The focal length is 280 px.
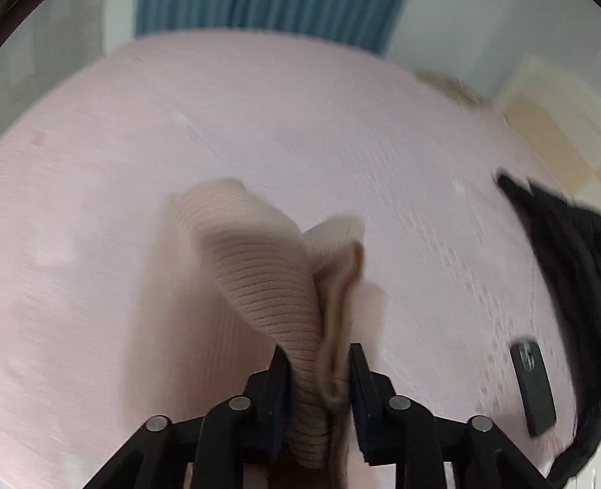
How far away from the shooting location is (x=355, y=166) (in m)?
0.43

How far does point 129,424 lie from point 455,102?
145.1cm

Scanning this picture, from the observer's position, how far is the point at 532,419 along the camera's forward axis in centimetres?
20.6

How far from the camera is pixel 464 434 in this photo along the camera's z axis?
53mm

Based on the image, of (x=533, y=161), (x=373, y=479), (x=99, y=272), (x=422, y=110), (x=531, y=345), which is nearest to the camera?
(x=373, y=479)

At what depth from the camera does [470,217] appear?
0.43 meters

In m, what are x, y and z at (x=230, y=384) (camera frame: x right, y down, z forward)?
(-0.057, 0.109, 0.193)

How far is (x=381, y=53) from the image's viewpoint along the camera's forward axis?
1575mm

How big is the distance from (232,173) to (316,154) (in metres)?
0.14

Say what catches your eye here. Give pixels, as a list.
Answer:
- beige ribbed knit garment (260, 275)

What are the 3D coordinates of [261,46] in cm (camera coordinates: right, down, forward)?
(-15.5, -75.5, 84.4)

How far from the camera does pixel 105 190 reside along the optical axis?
0.30m

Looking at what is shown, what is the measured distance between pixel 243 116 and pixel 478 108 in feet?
4.31

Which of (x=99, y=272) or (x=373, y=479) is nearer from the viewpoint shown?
(x=373, y=479)

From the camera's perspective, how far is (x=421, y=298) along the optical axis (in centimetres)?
29.5

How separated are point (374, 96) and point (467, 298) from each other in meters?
0.63

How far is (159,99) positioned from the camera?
47.4 centimetres

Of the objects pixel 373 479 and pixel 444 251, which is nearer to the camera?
pixel 373 479
